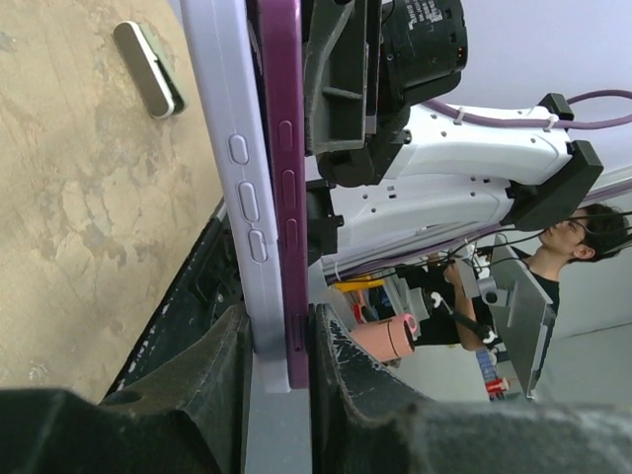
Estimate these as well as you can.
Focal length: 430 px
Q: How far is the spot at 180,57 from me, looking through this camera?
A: approx. 23.3 in
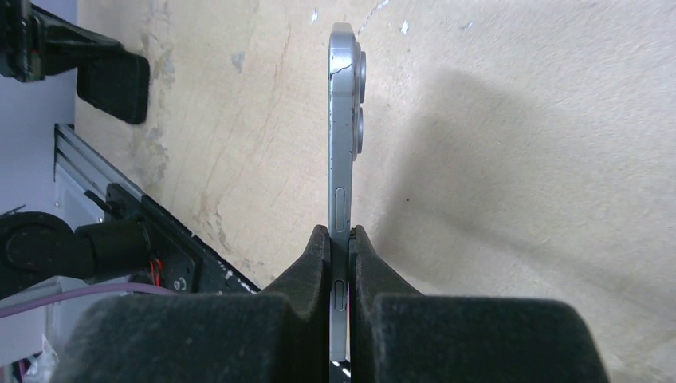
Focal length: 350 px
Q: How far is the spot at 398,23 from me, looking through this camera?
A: approx. 8.1 in
